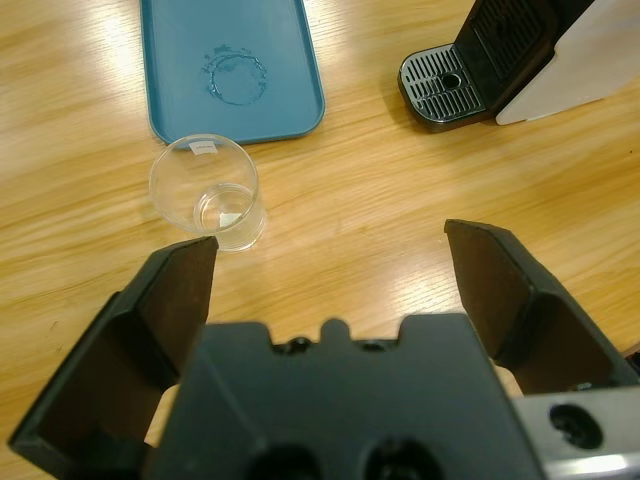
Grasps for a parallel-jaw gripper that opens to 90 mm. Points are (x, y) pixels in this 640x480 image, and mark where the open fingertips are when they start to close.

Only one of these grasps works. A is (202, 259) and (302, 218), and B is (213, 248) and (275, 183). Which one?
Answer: B

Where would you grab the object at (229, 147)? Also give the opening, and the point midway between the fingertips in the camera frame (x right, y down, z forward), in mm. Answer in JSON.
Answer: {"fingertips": [[158, 222], [264, 171]], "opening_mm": 89, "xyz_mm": [-89, -49, 233]}

